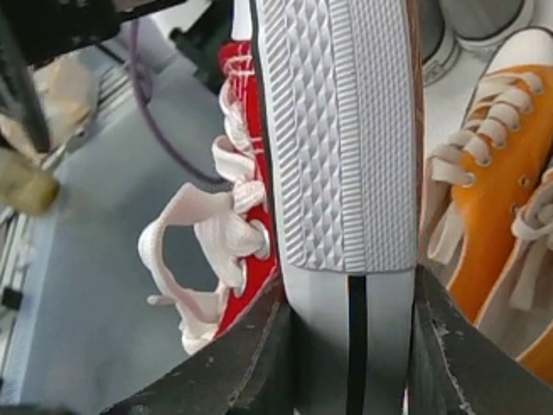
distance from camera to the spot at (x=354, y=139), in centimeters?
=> roughly 10.6 cm
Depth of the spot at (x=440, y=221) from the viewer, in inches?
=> roughly 16.0 in
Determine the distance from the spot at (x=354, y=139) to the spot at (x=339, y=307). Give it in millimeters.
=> roughly 30 mm
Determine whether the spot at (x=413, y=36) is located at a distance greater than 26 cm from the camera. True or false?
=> false
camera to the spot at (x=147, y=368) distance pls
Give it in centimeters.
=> roughly 62.9 cm
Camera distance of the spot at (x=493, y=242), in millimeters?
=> roughly 371 mm
